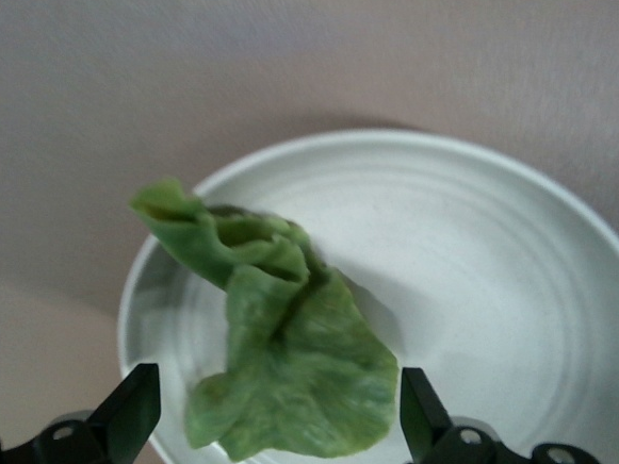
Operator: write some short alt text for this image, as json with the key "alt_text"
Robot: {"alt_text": "a folded green lettuce leaf on a pale round plate, seen between two black gripper fingers"}
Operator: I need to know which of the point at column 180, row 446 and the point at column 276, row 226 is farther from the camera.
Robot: point at column 180, row 446
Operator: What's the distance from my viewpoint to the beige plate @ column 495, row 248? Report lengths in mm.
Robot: 142
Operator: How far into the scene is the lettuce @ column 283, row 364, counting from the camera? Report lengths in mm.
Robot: 152
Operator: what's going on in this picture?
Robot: a crumpled green leaf that looks like lettuce sits on the left side of a pale round plate, with two black gripper fingers at the bottom of the view.
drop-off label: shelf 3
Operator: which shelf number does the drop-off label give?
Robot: the label says shelf 3.
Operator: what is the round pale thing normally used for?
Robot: it's a plate, normally used for holding or serving food.
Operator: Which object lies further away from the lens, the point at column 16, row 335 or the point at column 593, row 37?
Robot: point at column 16, row 335
